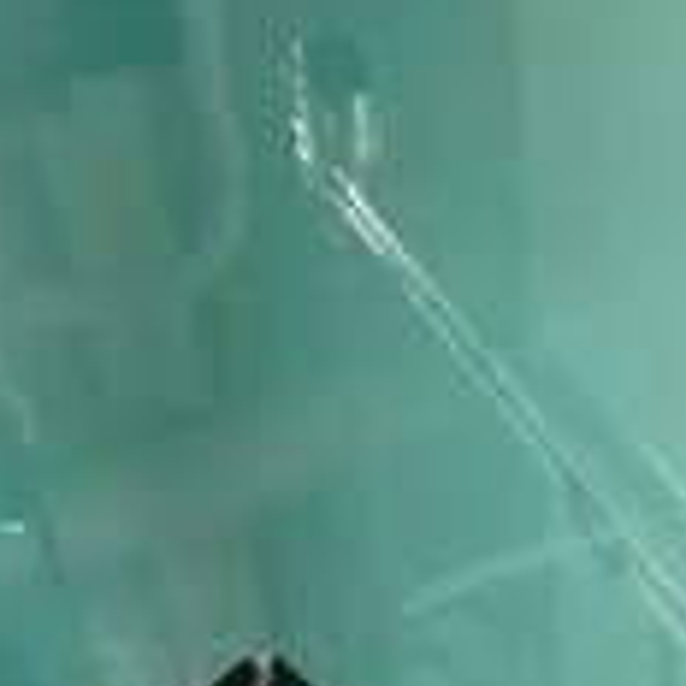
Operator: I need to know: is pixel <280, 340> over 20 cm from the camera?
Robot: Yes.
Operator: Does pixel <198, 97> appear closer to the camera than pixel <529, 363> in this picture?
Robot: Yes.
Operator: Say which is nearer to the lens: pixel <144, 653> or pixel <156, 91>. Reply in plain English.
Robot: Pixel <156, 91> is closest.
Operator: How much distance separates the camera from pixel <115, 345>? Reply in plain English.
Robot: Depth: 27.7 cm.
Operator: the depth at pixel <162, 274>? Reply in plain English.
Robot: It's roughly 27.3 cm from the lens.
Operator: What's the 3D distance pixel <280, 340> to pixel <162, 274>? Reply in plain English.
Robot: Best guess: 2.8 cm.
Operator: Q: distance between pixel <144, 653> and pixel <529, 363>? Reply in plain English.
Robot: Around 10.6 cm.
